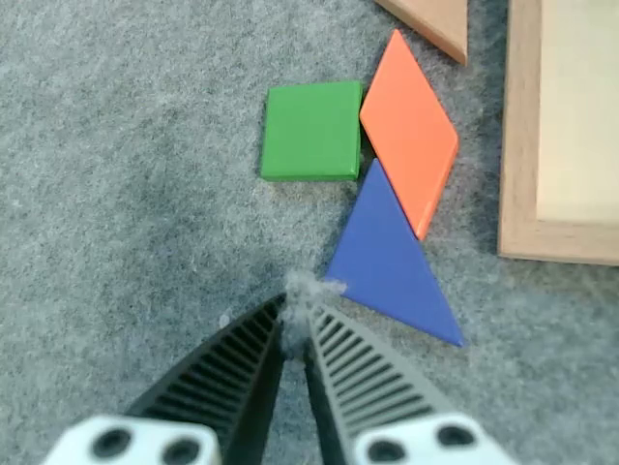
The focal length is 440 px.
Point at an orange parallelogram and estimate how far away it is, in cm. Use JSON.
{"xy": [411, 146], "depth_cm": 14.3}
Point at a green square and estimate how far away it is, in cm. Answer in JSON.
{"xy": [311, 132], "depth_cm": 15.6}
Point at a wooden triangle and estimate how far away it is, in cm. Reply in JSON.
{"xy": [435, 23], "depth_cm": 14.8}
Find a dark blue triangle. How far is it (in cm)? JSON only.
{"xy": [388, 263], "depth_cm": 13.8}
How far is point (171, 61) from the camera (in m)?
0.198
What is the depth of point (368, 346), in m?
0.100
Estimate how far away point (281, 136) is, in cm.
16.0
